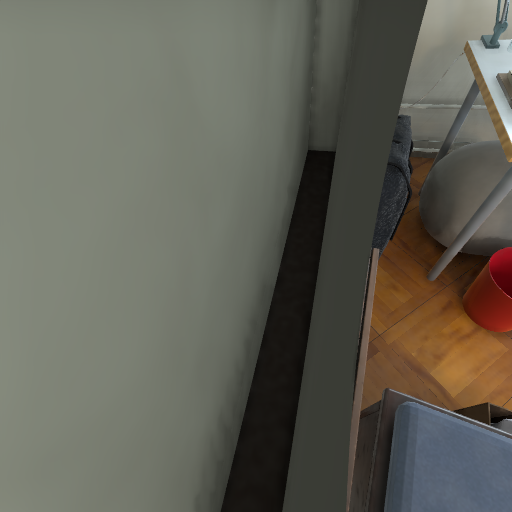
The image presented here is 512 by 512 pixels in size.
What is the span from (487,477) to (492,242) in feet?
3.792

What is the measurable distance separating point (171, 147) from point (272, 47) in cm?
57.1

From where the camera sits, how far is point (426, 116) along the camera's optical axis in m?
1.643

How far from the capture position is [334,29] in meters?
1.420

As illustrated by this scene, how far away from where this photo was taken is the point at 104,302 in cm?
27.0

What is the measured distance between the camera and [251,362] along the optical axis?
107.7 cm

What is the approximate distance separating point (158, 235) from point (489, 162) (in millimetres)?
1356

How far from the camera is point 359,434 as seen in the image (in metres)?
0.535

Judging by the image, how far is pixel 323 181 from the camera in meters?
1.806

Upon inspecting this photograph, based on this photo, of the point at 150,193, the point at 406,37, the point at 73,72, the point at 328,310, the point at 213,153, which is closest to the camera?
the point at 406,37

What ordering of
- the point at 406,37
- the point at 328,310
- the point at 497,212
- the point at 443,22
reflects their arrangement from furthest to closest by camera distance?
1. the point at 443,22
2. the point at 497,212
3. the point at 328,310
4. the point at 406,37

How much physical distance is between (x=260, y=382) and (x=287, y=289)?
0.450 metres

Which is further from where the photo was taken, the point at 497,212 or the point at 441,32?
the point at 441,32

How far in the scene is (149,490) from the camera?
1.368 ft

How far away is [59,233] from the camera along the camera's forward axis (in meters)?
0.213

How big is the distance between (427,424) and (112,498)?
40.0 centimetres

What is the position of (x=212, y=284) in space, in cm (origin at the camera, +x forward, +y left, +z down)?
(54.6, 8.6, 5.6)

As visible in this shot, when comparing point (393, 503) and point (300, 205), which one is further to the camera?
point (300, 205)

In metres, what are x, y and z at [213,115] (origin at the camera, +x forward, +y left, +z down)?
(0.441, 0.068, -0.225)

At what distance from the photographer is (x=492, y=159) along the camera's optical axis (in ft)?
3.644

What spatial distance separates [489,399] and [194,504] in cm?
108.8

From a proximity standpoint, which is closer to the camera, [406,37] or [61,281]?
[406,37]

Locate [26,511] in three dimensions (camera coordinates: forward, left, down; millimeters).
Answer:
(221, 184, 205)
